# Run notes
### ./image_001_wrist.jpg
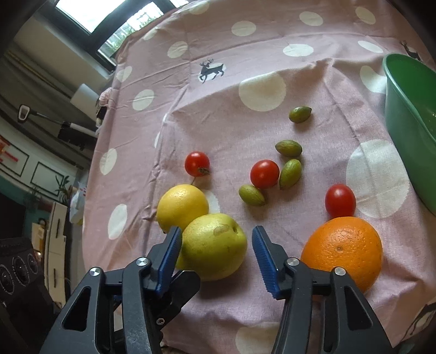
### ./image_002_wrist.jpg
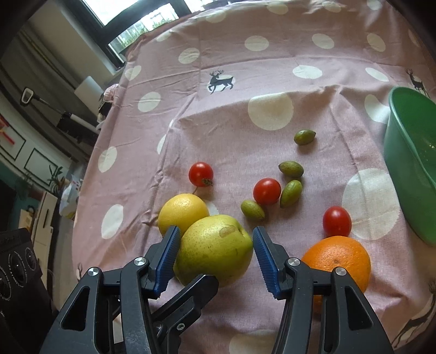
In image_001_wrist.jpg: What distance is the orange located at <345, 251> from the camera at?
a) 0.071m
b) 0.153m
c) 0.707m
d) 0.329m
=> a
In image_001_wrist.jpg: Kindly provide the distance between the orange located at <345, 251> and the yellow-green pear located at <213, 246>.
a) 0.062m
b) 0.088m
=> b
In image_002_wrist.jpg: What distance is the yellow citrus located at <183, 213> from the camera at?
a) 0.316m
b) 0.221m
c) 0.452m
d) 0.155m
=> d
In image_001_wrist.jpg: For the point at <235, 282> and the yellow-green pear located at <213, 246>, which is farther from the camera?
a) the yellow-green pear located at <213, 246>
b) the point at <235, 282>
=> b
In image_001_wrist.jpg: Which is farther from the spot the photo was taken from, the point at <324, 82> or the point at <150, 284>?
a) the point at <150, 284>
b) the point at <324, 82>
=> b
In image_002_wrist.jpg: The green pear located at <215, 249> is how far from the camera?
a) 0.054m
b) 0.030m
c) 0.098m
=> c
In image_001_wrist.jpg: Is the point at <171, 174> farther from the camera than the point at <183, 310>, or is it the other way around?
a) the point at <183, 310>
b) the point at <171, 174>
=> b
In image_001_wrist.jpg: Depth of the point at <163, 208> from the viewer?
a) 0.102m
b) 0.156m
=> b
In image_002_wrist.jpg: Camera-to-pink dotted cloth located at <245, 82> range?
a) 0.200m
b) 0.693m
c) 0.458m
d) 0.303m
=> d
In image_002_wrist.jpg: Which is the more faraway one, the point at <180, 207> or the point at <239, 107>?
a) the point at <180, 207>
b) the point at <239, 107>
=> b
